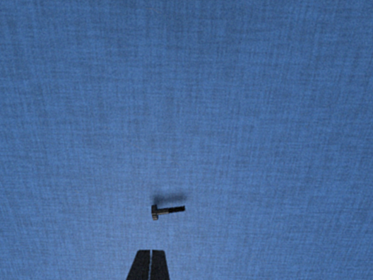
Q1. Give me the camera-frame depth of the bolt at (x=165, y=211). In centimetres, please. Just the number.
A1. 18.4

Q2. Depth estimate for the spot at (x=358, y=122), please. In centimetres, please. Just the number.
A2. 17.0

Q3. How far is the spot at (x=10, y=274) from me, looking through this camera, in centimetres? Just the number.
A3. 21.4

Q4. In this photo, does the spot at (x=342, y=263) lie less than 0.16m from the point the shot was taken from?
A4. No.

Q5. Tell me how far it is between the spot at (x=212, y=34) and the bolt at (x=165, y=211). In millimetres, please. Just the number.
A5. 105

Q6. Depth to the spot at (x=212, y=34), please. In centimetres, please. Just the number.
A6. 14.7

